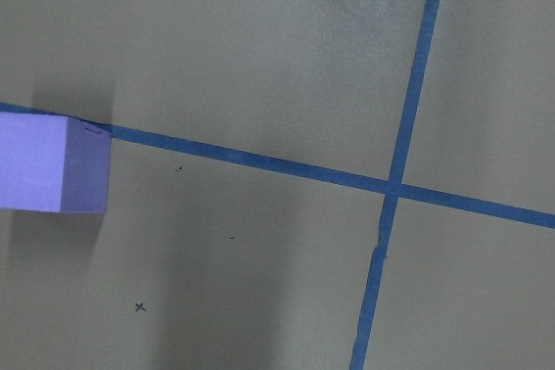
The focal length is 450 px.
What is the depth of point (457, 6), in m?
0.34
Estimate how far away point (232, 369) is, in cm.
33.5
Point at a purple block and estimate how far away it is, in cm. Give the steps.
Pixel: (53, 155)
Edge pixels: (50, 210), (56, 116)
Size in pixels = √((56 - 50)² + (210 - 116)²) = 94 px
Actual size ≈ 5.8 cm
Depth = focal length × actual size / size in pixels = 450 × 5.8 / 94 = 27.8 cm
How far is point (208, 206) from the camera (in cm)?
33.6
